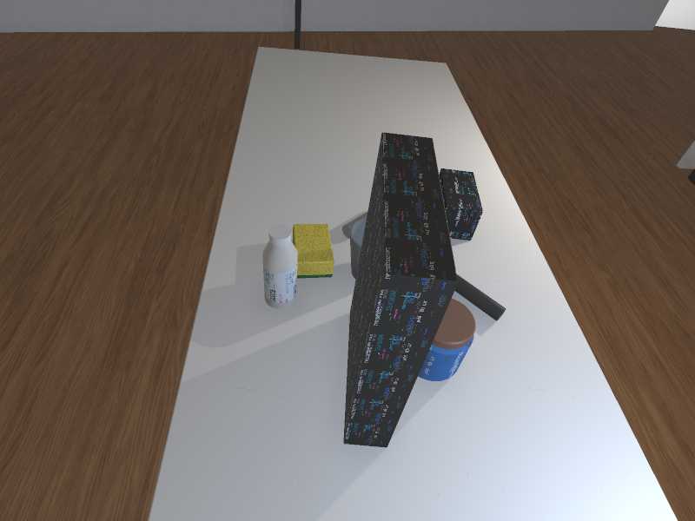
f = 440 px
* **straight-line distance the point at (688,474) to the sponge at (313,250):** 1430 millimetres.
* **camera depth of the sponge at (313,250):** 721 millimetres.
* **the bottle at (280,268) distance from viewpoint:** 613 millimetres.
